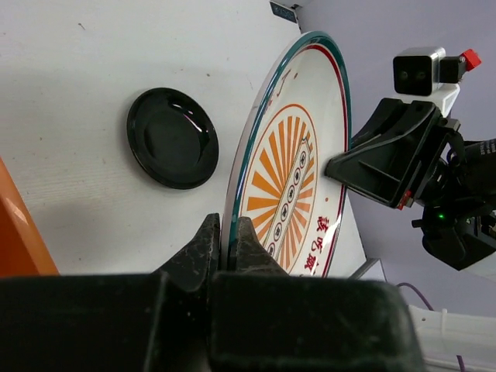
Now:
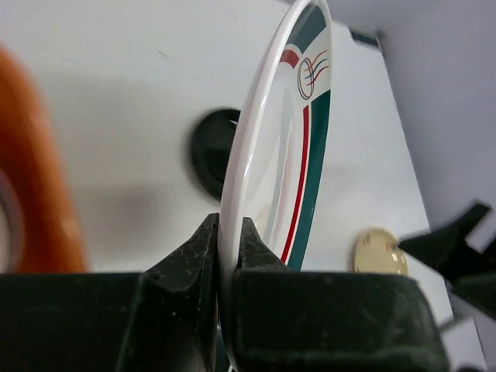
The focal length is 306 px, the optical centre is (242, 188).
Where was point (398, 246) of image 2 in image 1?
moved
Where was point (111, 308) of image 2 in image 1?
on the gripper
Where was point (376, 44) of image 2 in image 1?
[293, 16]
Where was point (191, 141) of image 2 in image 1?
[128, 126]
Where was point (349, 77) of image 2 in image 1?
[273, 52]
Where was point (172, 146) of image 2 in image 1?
[108, 132]
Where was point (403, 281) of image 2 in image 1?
on the gripper
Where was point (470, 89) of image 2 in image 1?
[374, 65]
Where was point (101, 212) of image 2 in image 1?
[37, 214]
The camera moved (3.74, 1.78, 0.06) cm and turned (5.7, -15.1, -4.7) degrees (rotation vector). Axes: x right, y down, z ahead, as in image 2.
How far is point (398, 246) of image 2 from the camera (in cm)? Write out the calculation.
Match in image 1: it moved, so can't triangulate
Estimated depth ≈ 35.6 cm
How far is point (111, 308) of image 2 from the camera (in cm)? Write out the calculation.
Match in image 1: it moves with the camera, so can't triangulate
Estimated depth ≈ 3.3 cm
